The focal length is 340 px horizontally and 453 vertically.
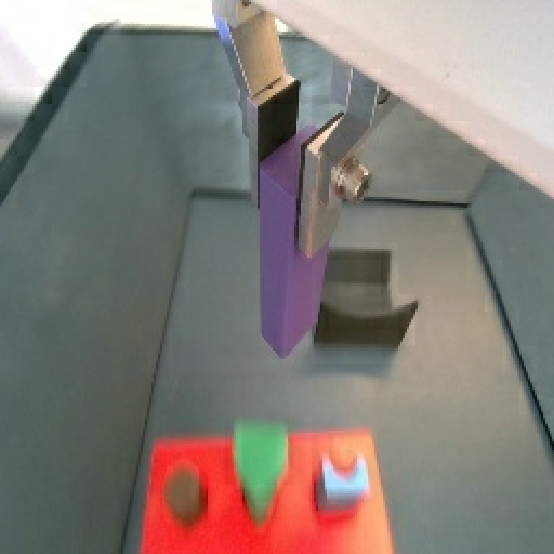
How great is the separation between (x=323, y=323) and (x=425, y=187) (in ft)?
1.038

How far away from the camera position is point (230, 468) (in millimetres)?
340

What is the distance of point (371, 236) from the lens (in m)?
0.572

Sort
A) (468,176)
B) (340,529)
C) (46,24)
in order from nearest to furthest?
(340,529) → (468,176) → (46,24)

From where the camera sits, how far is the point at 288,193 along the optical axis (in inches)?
5.19

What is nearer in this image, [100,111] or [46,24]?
[100,111]

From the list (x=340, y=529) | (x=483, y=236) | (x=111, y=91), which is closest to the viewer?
(x=340, y=529)

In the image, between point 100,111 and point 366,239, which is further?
point 366,239

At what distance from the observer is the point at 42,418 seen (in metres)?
0.317

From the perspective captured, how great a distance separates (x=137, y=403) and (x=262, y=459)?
0.218 meters

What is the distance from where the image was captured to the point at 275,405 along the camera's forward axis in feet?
1.395

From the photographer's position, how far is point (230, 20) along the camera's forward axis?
0.358 ft

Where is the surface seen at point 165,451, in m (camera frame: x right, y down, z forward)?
(-0.108, 0.132, 0.346)

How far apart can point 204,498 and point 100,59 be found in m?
0.490

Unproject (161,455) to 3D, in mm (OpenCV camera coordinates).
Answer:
(-111, 135, 344)

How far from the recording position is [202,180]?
600mm

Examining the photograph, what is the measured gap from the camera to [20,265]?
340 millimetres

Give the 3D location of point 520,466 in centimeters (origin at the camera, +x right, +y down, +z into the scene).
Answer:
(29.7, 16.7, 39.9)

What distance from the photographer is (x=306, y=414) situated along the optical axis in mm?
422

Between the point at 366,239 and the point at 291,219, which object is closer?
the point at 291,219

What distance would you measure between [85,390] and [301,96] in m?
0.474

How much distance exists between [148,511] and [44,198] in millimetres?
279

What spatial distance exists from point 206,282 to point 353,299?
221 mm
